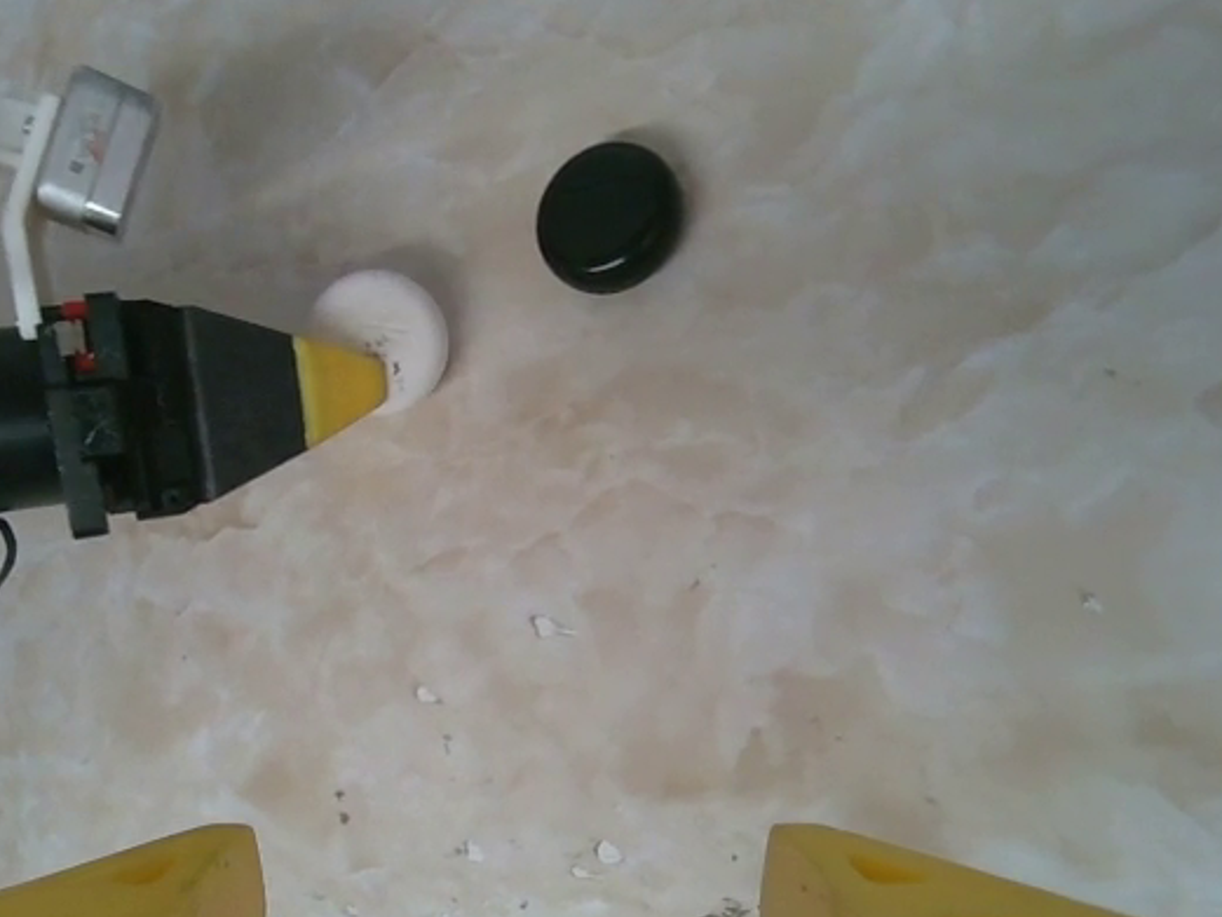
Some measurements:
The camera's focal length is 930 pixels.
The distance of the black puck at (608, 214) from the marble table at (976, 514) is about 0.141 m.
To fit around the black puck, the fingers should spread 0.048 m.
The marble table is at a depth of 0.247 m.
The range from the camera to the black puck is 0.292 m.
